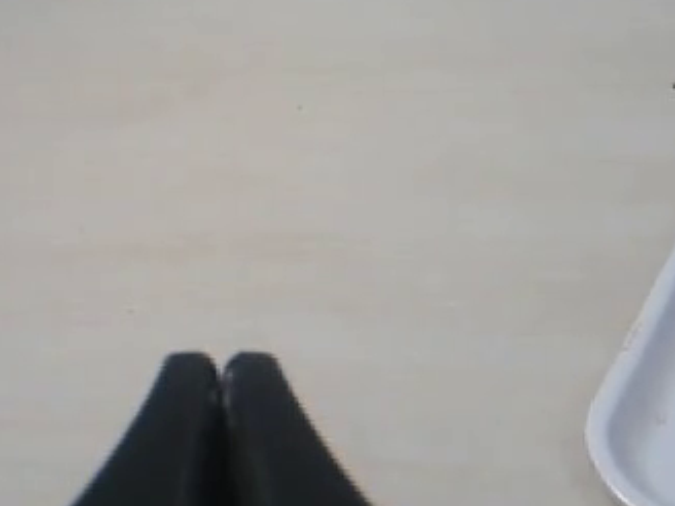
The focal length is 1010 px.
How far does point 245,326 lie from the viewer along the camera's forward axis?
36.1cm

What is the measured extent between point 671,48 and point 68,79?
0.304 m

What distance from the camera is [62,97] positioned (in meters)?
0.473

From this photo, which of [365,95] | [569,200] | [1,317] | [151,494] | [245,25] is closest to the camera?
[151,494]

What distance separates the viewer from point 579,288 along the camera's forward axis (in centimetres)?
38.5

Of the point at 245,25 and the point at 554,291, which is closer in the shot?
the point at 554,291

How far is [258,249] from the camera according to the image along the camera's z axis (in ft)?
1.291

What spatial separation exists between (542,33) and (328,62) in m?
0.117

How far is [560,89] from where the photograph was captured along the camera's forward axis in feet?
1.623

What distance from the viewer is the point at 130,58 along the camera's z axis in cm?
50.4

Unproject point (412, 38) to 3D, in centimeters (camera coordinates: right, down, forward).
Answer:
(4.0, -11.3, 53.2)

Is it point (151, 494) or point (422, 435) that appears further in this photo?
point (422, 435)

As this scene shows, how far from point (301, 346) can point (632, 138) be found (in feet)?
0.646

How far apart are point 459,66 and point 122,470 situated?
1.450 ft

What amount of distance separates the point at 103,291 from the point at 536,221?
17.2 centimetres

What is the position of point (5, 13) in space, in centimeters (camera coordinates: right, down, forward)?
(-18.4, -13.3, 53.9)

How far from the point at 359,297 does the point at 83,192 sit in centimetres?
12.8

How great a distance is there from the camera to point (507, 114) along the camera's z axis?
1.564ft

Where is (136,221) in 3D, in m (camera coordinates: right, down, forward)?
(-0.081, -0.012, 0.403)

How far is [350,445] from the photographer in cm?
32.5

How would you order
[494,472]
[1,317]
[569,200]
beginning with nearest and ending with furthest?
1. [494,472]
2. [1,317]
3. [569,200]

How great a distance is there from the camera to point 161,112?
0.466 meters

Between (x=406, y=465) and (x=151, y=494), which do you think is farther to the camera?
(x=406, y=465)
